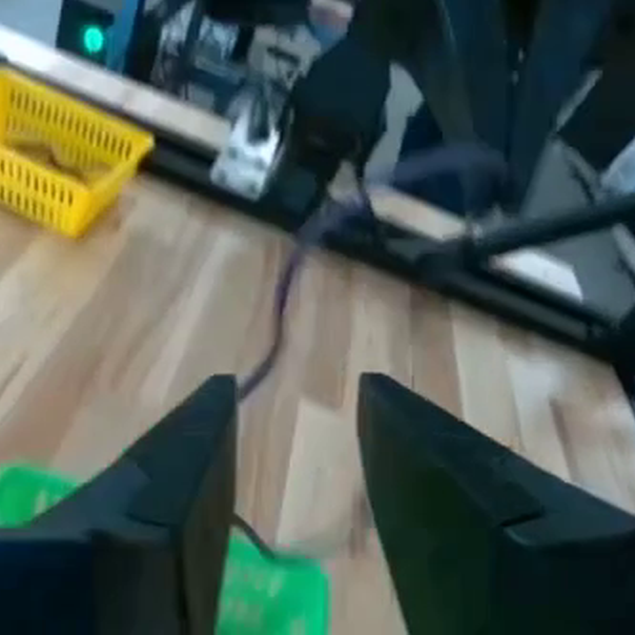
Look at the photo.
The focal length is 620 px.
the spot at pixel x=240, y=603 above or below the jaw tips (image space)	Below.
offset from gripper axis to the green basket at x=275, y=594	0.2 centimetres right / 17.0 centimetres down.
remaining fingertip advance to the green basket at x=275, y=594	12.4 centimetres.
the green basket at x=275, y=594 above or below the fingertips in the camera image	Below.
